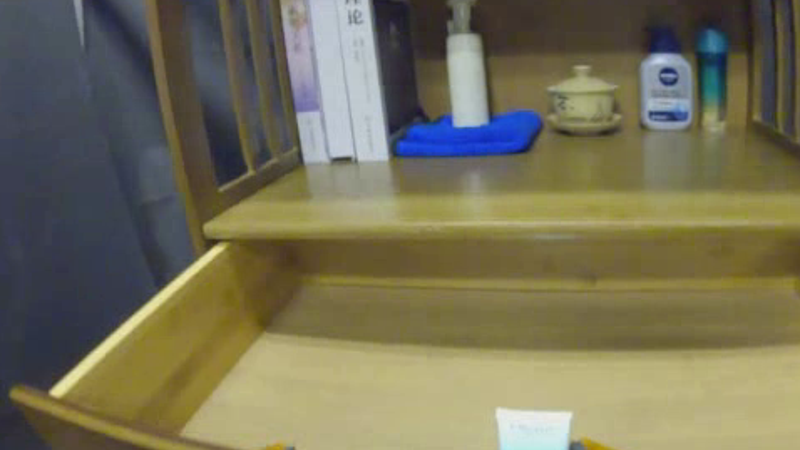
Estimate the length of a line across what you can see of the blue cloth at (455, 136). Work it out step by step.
Physical span ≈ 14.9 cm
Edges: (399, 141), (540, 130)
Span in the image = √((540 − 399)² + (141 − 130)²) = 141 px
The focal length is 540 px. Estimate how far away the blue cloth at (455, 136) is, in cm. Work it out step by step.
Distance from the camera = focal length × physical span / span in the image = 540 × 14.9 / 141 = 57.1 cm
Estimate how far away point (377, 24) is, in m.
0.506
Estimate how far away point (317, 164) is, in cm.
56.8
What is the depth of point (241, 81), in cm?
45.2
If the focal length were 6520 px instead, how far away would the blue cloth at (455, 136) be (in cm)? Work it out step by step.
Distance from the camera = focal length × physical span / span in the image = 6520 × 14.9 / 141 = 689.0 cm
